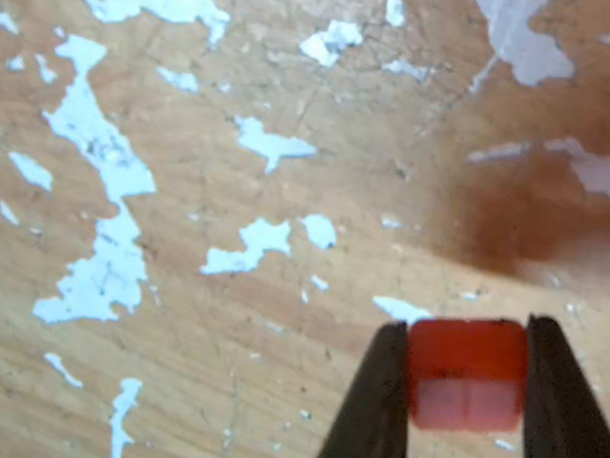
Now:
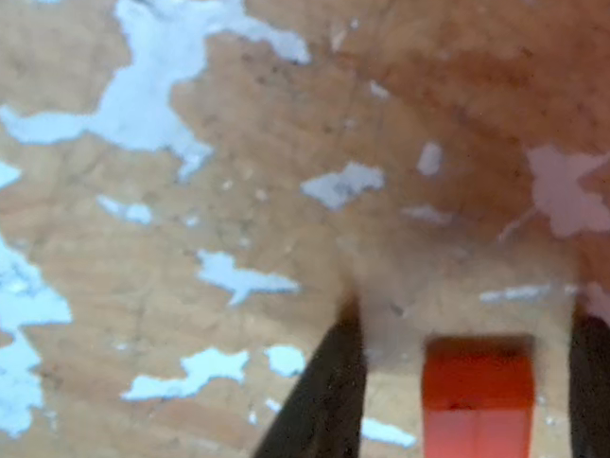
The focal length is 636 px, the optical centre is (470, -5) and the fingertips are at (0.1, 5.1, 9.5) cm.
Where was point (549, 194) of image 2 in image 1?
[504, 39]
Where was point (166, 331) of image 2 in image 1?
[224, 200]
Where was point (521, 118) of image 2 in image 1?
out of view
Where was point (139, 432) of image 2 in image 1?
[219, 310]
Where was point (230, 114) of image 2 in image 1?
out of view
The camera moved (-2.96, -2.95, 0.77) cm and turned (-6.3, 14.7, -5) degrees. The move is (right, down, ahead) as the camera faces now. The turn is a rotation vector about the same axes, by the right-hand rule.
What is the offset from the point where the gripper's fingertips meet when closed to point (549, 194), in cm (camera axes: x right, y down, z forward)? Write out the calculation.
In image 1: (504, 39)
Lens distortion: small
Corrected for the turn = (504, 39) rotated by (6.3, -14.7, 5) degrees = (338, -36)
Shift in y = -36 − 194 = -230 px
Pixels from centre = -36 − (-5) = -31 px
Depth = (focal length × move down − pixels from centre × move ahead) ÷ shift = (636 × (-2.95) − (-31) × 0.77) ÷ (-230) = (-1876.2 − (-23.87)) ÷ (-230) = -1852.33 ÷ (-230) = 8.1 cm
Right of the camera = (x − centre x) × depth ÷ focal length = (549 − 470) × 8.1 ÷ 636 = 1.0 cm
Down from the camera = (y − centre y) × depth ÷ focal length = (194 − (-5)) × 8.1 ÷ 636 = 2.5 cm
Offset = (right, down, depth) − fingertips = (1.0, 2.5, 8.1) − (0.1, 5.1, 9.5) = (0.9, -2.6, -1.4) cm
Would closing now pinch that exact spot? no
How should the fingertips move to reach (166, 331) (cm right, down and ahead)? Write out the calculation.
In image 1: (224, 200)
Lens distortion: small
Corrected for the turn = (224, 200) rotated by (6.3, -14.7, 5) degrees = (5, 117)
Shift in y = 117 − 331 = -214 px
Pixels from centre = 117 − (-5) = 122 px
Depth = (focal length × move down − pixels from centre × move ahead) ÷ shift = (636 × (-2.95) − 122 × 0.77) ÷ (-214) = (-1876.2 − 93.94) ÷ (-214) = -1970.14 ÷ (-214) = 9.2 cm
Right of the camera ≈ -4.4 cm
Down from the camera ≈ 4.5 cm
Offset = (right, down, depth) − fingertips = (-4.4, 4.5, 9.2) − (0.1, 5.1, 9.5) = (-4.5, -0.6, -0.3) cm
Would closing now pinch that exact spot? maybe
